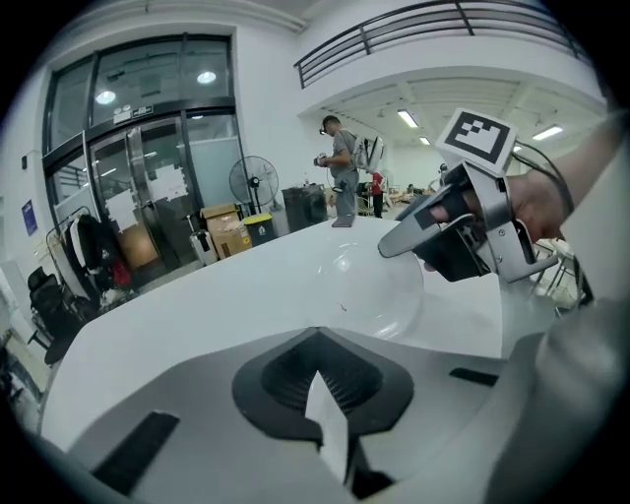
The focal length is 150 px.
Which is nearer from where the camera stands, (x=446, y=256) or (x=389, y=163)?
(x=446, y=256)

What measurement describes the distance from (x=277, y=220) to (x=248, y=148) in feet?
4.439

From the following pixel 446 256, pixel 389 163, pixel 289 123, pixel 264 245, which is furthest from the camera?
pixel 389 163

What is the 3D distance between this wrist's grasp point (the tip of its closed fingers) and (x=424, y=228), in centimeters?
12.9

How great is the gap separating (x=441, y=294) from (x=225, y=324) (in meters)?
0.364

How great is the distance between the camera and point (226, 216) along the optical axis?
79.34 inches

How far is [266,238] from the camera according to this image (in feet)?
6.843

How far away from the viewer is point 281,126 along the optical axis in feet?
7.275

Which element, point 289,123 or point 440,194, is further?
point 289,123

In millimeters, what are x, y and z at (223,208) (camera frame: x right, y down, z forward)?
(-1354, -706, 1967)

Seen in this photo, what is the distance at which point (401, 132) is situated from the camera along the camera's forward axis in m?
3.675

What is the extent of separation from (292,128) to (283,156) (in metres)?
0.647

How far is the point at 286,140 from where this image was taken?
239.0 centimetres

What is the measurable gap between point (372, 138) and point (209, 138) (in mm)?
4662

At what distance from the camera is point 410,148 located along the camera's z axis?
4034 millimetres

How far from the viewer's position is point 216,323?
210 millimetres

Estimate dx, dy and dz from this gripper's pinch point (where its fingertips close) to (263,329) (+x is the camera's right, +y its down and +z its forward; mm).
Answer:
(-84, 57, 91)

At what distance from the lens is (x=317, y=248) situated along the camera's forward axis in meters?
0.412

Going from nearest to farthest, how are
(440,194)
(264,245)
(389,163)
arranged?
(440,194) → (264,245) → (389,163)

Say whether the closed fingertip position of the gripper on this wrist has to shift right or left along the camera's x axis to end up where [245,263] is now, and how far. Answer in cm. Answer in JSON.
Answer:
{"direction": "left", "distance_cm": 19.2}

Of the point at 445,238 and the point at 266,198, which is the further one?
the point at 266,198

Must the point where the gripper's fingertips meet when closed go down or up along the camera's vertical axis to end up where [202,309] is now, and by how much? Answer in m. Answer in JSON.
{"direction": "down", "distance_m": 0.051}

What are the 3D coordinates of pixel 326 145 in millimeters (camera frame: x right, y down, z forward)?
(272, -2585, 3010)

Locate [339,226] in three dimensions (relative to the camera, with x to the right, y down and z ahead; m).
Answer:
(0.091, -0.106, 0.543)

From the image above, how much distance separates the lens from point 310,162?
2.873 metres

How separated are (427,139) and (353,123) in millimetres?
2492

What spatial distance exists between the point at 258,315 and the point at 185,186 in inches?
109.35
